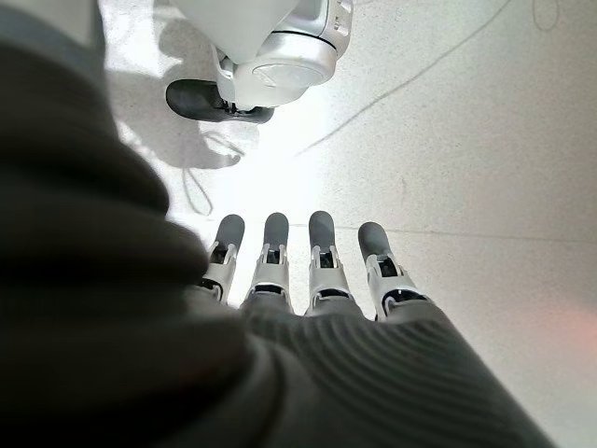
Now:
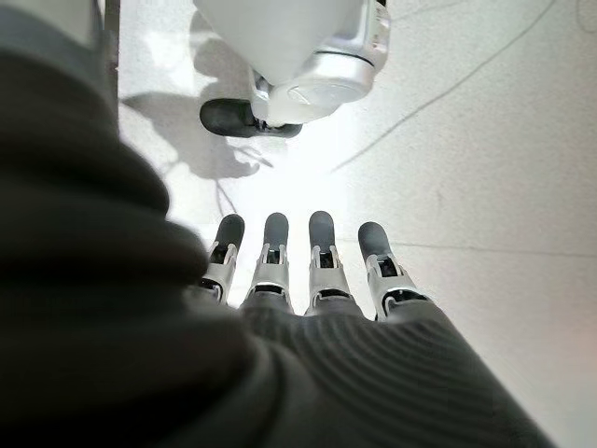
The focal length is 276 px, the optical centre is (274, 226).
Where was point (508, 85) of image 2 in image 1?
[469, 77]
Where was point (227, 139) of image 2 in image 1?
[196, 123]
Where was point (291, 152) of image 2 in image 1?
[261, 138]
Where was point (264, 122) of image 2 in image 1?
[233, 105]
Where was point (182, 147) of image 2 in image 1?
[147, 130]
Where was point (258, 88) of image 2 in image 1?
[223, 67]
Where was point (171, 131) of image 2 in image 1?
[135, 112]
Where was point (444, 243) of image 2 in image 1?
[407, 228]
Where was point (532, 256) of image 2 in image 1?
[486, 239]
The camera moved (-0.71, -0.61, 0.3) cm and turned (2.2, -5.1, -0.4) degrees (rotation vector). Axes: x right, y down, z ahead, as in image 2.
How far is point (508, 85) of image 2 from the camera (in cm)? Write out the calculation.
Same point in image 1: (469, 77)
Lens distortion: small
Without the rotation = (469, 77) rotated by (-2.2, 5.1, 0.4) degrees = (505, 82)
Shift in x = 505 - 508 = -3 px, too small to triangulate
Depth ≈ 54.7 cm
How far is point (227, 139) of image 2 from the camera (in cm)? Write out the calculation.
Same point in image 1: (196, 123)
Lens distortion: small
Without the rotation = (196, 123) rotated by (-2.2, 5.1, 0.4) degrees = (223, 136)
Shift in x = 223 - 227 = -4 px, too small to triangulate
Depth ≈ 50.2 cm
